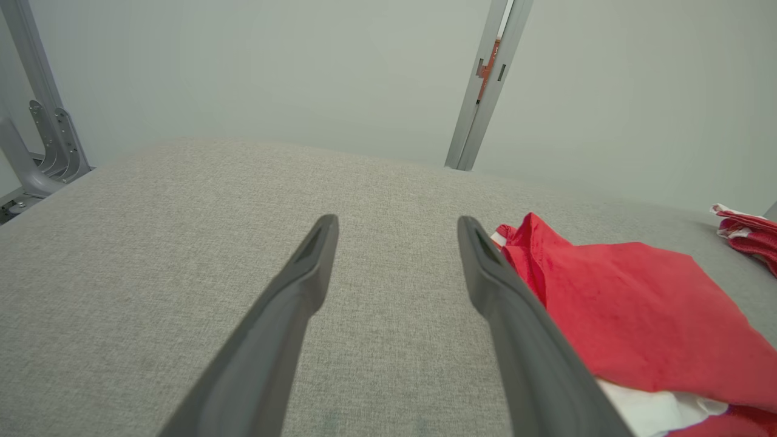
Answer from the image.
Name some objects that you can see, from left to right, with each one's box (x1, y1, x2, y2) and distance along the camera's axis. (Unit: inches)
1. metal frame: [55, 107, 90, 183], 29.2 in
2. metal frame: [445, 0, 534, 171], 28.0 in
3. red cloth: [497, 213, 777, 437], 7.7 in

